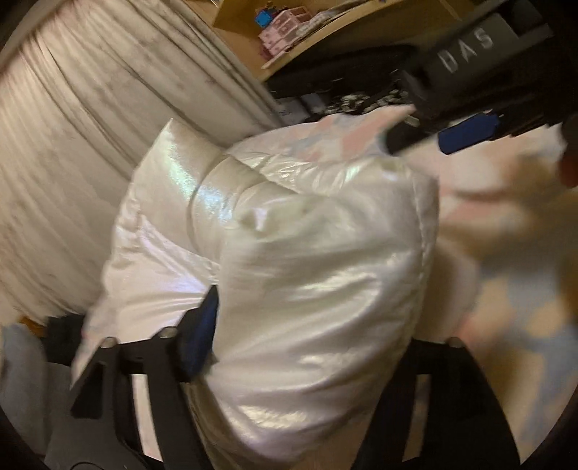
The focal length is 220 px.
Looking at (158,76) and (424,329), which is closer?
(424,329)

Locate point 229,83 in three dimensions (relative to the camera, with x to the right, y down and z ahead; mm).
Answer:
(-406, -1089, 1371)

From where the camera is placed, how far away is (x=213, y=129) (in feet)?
4.887

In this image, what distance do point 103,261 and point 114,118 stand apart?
112.6cm

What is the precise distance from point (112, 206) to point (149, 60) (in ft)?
3.795

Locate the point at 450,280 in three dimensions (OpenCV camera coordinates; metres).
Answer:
(0.097, 0.029, 0.102)

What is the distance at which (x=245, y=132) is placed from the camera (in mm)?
1570

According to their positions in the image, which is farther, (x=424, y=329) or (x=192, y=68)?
(x=192, y=68)

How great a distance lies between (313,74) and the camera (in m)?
1.002

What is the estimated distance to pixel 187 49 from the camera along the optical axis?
115.8cm

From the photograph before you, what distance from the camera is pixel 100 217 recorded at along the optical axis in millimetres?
1295

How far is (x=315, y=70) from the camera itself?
974mm

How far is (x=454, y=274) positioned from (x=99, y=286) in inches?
84.81

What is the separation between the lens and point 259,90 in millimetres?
1487

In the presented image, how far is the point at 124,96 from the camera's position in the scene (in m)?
1.109

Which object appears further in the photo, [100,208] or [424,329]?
[100,208]

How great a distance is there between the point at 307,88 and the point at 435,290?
4.258 feet

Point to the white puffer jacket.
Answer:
(289, 253)
